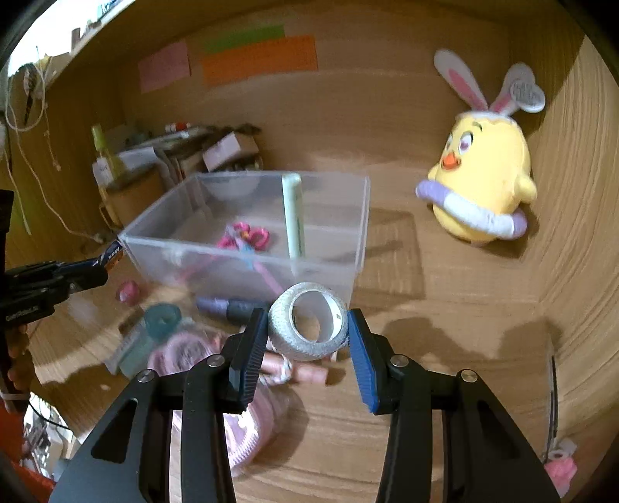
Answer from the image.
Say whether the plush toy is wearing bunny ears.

Yes, the plush toy has bunny ears on its head.

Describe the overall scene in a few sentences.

A black gripper is in front of a roll of silvery-white tape, with a wooden surface and wooden walls behind it. A clear plastic bin holding a few items stands among assorted craft supplies, and a yellow plush chick with bunny ears sits to the right. Colored paper notes are stuck on the back wall, and part of another black gripper shows at the left edge.

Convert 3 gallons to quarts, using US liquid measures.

3 US gallons equals 12 quarts.

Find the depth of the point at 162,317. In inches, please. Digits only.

7.7

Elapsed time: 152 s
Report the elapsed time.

The elapsed time is 152 seconds.

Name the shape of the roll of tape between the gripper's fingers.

A round ring

